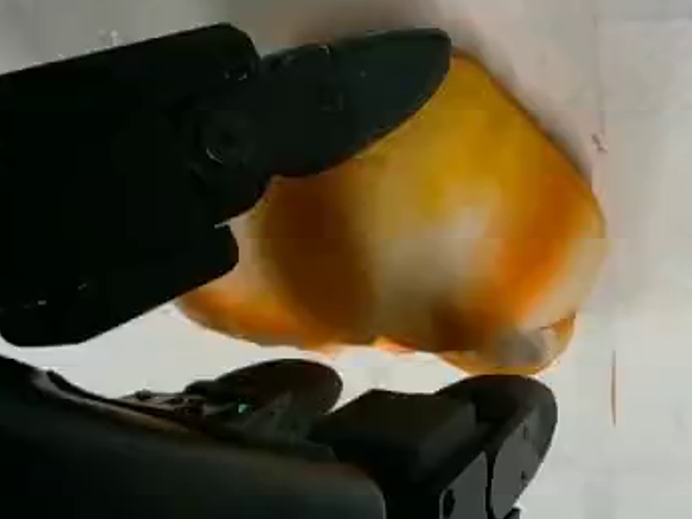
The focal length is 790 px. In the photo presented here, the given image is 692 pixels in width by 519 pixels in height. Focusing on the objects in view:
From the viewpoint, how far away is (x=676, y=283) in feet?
0.63

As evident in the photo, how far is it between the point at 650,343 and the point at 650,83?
0.09 meters

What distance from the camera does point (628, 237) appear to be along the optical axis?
185mm

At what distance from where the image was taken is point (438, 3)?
0.15 m

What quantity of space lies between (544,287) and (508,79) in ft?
0.14

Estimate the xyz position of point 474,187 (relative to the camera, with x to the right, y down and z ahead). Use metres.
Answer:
(0.025, -0.014, 0.154)

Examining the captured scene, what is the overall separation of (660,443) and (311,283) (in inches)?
5.89

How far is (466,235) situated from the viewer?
0.515ft

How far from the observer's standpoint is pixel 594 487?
0.28m

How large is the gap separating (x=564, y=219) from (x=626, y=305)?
0.05 meters

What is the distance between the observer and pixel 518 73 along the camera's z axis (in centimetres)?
16.0

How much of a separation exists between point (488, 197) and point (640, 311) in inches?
2.91

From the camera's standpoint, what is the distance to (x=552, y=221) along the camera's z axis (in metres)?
0.16

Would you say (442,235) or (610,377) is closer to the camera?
(442,235)

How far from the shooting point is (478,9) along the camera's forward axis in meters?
0.15

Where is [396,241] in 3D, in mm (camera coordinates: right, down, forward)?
(10, -3, 158)

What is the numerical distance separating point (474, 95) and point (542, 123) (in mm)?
22

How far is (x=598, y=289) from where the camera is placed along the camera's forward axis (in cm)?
20.1

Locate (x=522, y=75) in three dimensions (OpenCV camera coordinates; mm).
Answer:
(36, -37, 160)
